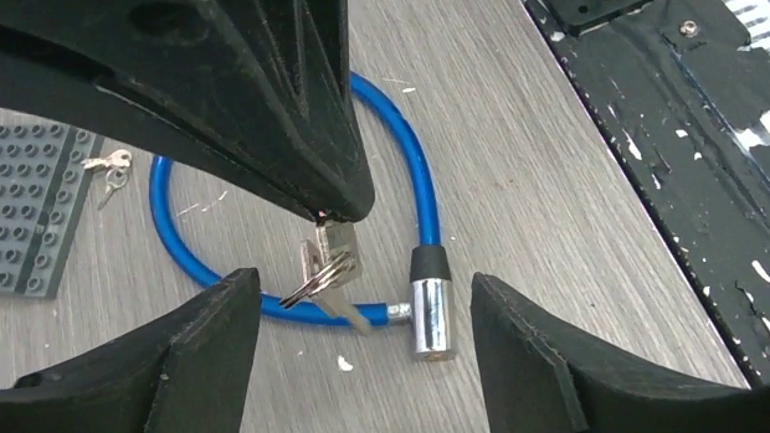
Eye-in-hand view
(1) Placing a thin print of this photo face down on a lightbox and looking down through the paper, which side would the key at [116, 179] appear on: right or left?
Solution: right
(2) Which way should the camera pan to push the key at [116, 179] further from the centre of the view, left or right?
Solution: right
